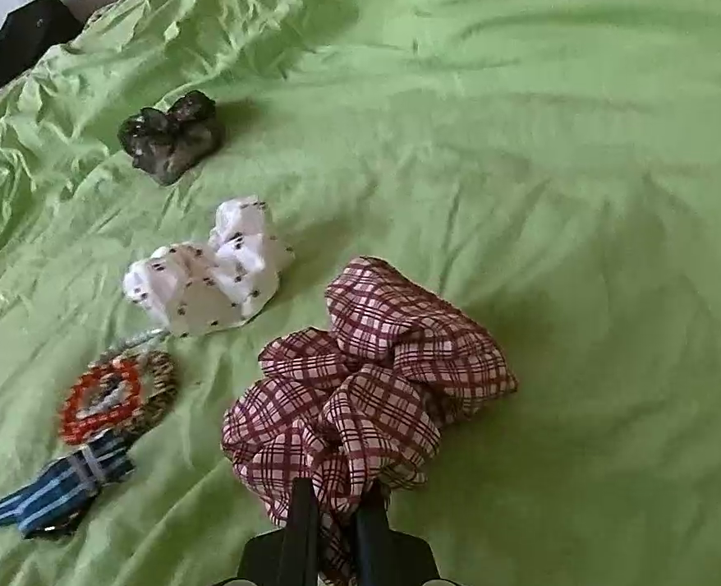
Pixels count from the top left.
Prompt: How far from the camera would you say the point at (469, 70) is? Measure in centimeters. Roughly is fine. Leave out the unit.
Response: 33

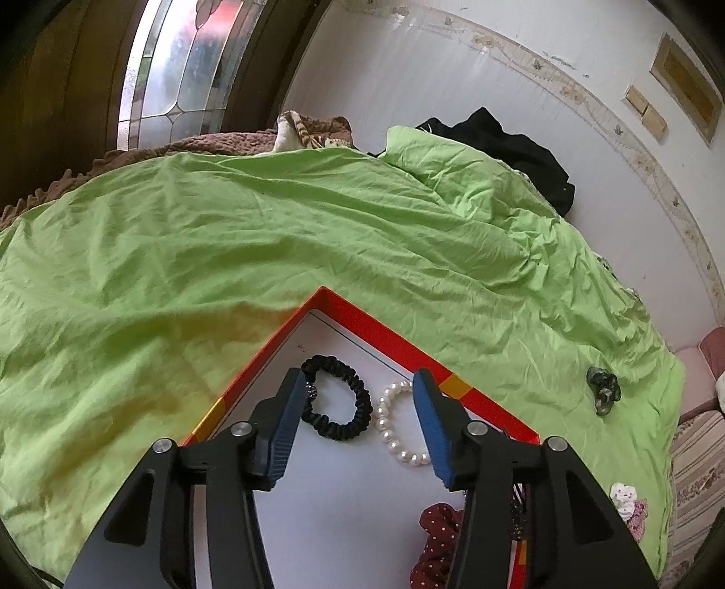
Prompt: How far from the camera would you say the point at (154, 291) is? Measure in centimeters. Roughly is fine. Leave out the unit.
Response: 15

